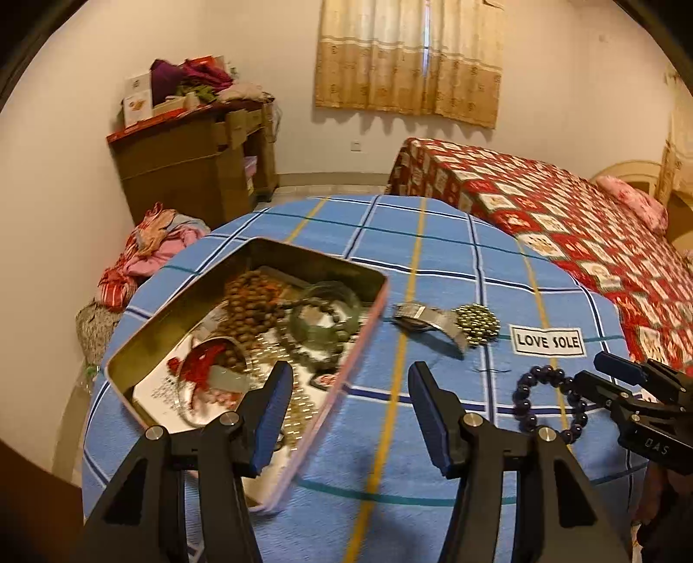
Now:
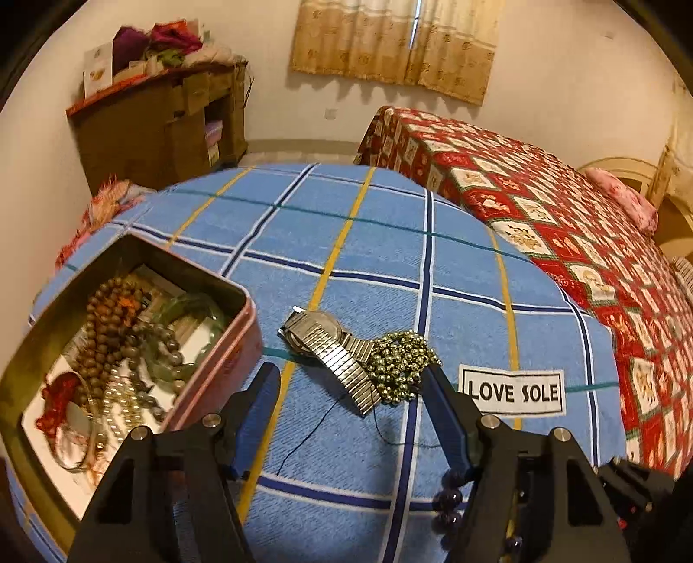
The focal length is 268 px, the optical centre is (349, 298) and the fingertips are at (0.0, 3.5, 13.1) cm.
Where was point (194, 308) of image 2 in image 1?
[325, 293]
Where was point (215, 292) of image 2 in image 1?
[346, 280]
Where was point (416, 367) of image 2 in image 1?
[485, 323]
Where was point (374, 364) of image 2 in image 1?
[460, 322]
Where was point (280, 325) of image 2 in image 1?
[390, 304]
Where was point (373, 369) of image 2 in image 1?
[459, 325]
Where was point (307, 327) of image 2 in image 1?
[414, 304]
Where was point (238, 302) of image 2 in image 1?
[371, 284]
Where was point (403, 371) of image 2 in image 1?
[477, 326]
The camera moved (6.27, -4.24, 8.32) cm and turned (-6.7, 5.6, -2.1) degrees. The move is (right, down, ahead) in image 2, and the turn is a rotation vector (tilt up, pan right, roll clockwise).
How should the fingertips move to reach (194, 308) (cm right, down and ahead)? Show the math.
Match in image 1: (325, 293)
Lens distortion: too large to triangulate
Depth ≈ 16.3 cm
Right of the camera ≈ -10.8 cm
Down from the camera ≈ 0.6 cm
From the fingertips = (right, down, depth) - fingertips = (-10.8, 0.6, 16.3) - (0.0, 3.5, 13.1) = (-10.8, -2.9, 3.2) cm
If I closed now, would that point be between the fingertips? no
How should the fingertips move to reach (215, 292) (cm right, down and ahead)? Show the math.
Match in image 1: (346, 280)
Lens distortion: too large to triangulate
Depth ≈ 14.9 cm
Right of the camera ≈ -8.2 cm
Down from the camera ≈ -0.4 cm
From the fingertips = (right, down, depth) - fingertips = (-8.2, -0.4, 14.9) - (0.0, 3.5, 13.1) = (-8.2, -3.9, 1.8) cm
If I closed now, would that point be between the fingertips? no
